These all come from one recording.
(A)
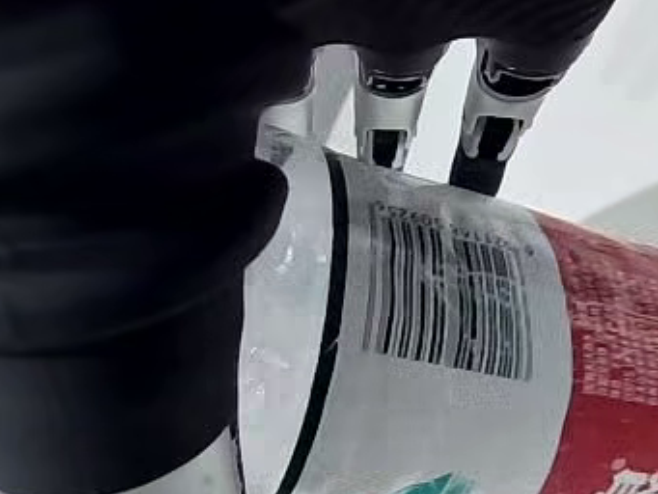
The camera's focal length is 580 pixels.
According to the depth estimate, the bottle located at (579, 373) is 10.0 cm from the camera.
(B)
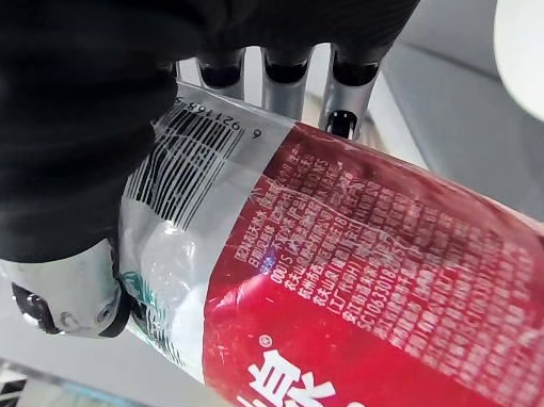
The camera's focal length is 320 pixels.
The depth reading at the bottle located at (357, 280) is 7.1 cm.
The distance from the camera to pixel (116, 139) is 5.9 cm.
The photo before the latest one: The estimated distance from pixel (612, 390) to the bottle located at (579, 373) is 0.8 cm.
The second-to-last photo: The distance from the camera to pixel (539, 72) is 10.8 cm.
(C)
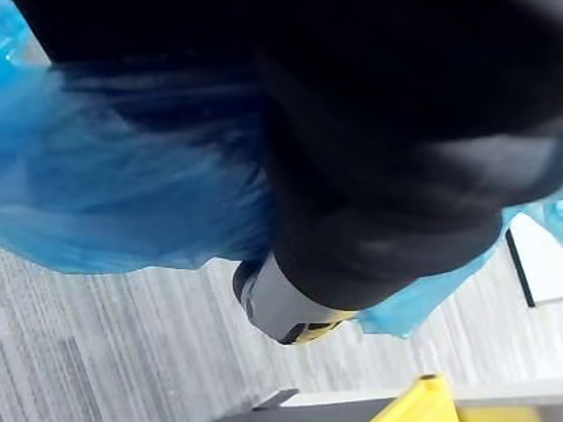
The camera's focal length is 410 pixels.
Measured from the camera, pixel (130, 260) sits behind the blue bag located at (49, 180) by 3.7 cm.
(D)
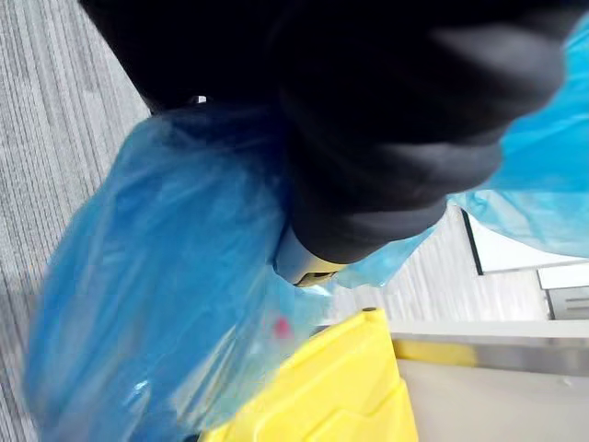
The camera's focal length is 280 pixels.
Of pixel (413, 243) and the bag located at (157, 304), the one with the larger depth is pixel (413, 243).
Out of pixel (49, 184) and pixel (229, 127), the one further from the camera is pixel (49, 184).
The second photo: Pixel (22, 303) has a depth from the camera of 7.5 cm.
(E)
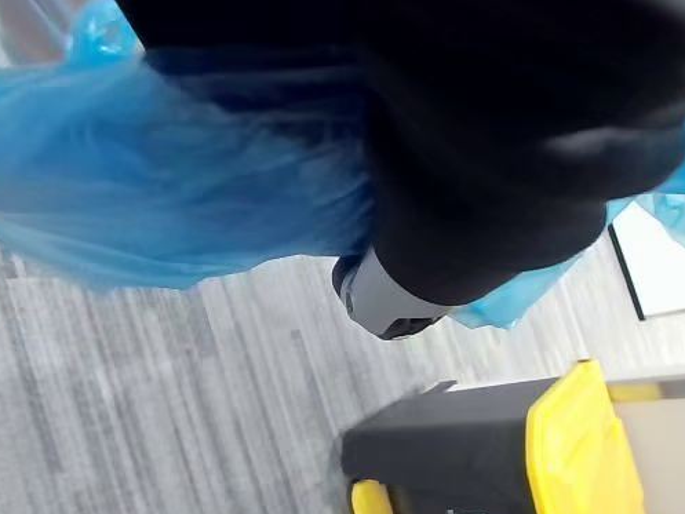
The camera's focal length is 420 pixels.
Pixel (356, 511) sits 83.2 cm from the camera.
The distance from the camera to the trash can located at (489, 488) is 64.1 cm.
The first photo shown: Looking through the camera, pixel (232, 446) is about 8.1 cm away.
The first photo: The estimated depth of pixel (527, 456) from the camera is 9.6 cm.
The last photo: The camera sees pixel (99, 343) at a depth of 65.1 cm.
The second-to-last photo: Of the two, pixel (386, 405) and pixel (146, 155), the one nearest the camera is pixel (146, 155).
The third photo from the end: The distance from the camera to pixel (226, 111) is 11.0 cm.
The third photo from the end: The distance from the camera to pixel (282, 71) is 7.2 cm.
